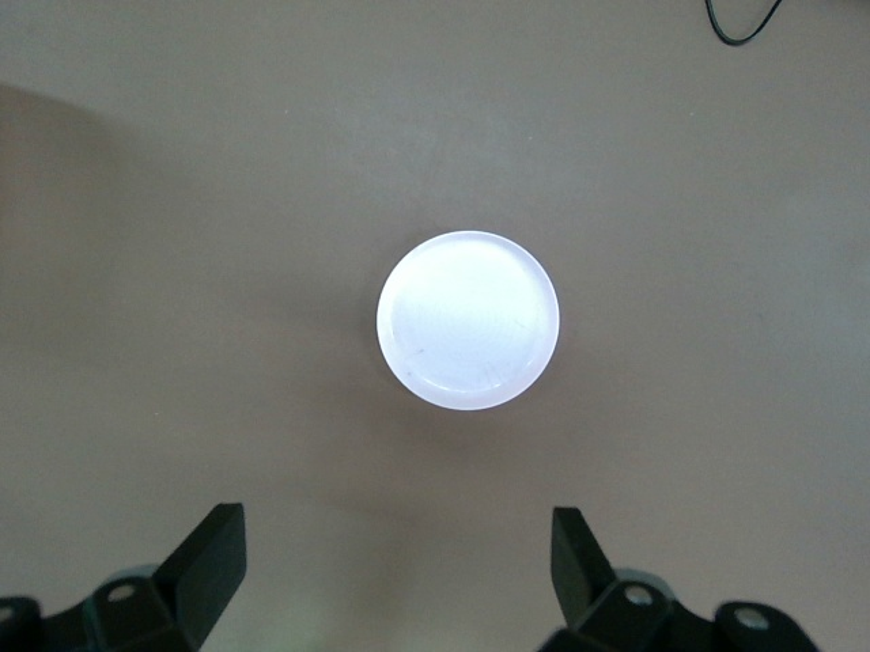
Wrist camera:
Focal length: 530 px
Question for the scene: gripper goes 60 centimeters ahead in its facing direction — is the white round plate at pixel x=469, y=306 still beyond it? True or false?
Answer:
False.
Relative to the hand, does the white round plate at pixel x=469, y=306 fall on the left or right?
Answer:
Right.
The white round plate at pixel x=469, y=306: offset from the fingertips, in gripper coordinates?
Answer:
Right: 4.7 centimeters, up: 3.8 centimeters and forward: 38.7 centimeters.
